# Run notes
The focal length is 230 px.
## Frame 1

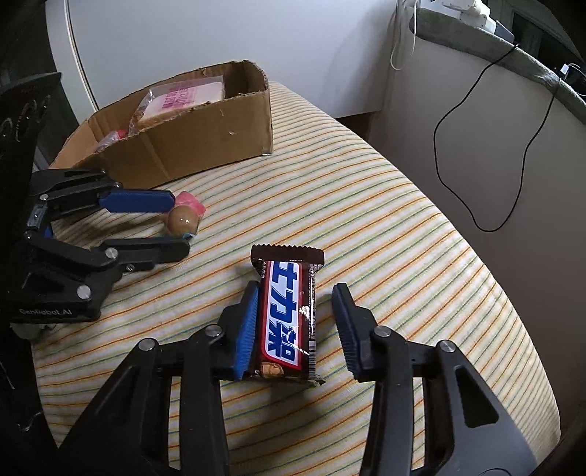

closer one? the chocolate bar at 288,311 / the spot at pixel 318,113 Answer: chocolate bar at 288,311
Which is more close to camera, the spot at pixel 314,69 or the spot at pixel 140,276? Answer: spot at pixel 140,276
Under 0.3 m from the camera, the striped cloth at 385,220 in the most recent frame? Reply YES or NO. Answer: YES
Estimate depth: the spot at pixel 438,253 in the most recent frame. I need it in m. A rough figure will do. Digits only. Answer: 0.13
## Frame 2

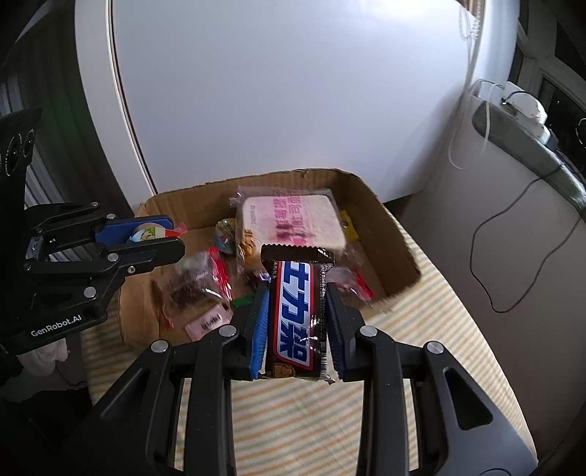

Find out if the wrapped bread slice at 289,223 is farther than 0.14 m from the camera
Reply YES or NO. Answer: YES
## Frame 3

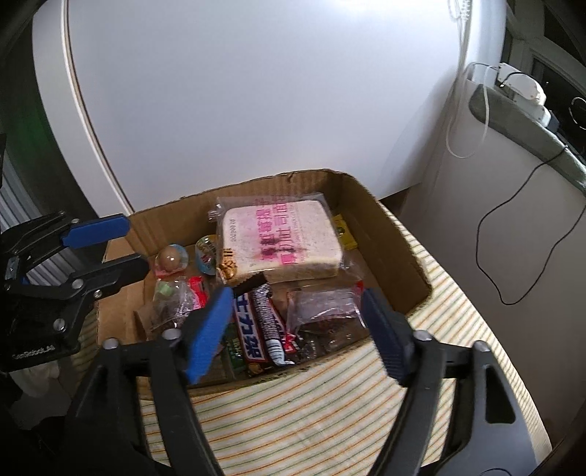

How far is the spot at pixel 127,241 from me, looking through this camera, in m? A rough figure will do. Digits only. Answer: 0.19
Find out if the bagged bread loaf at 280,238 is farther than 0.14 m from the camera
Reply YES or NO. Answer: YES
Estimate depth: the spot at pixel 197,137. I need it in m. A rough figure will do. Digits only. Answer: 0.21
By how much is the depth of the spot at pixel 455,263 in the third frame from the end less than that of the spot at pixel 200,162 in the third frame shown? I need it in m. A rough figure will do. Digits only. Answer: 0.11
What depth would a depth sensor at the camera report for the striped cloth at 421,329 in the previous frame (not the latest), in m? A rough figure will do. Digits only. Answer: 0.20
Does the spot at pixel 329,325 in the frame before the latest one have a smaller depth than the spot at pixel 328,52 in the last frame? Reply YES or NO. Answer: YES
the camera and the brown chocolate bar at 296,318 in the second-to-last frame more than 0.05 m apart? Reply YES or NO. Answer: YES
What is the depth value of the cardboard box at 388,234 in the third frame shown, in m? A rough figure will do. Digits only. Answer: 0.19
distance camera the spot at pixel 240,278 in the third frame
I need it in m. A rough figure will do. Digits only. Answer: 0.17
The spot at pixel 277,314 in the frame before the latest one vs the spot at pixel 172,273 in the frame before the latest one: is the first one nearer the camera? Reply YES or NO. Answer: YES
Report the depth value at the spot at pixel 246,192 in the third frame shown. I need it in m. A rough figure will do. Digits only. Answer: 0.22
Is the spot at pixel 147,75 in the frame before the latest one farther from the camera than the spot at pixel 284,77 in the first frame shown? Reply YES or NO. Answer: NO
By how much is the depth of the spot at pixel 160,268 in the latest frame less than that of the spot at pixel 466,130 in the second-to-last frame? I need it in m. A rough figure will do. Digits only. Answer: 0.16
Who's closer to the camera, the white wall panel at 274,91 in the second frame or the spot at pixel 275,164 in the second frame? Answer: white wall panel at 274,91 in the second frame
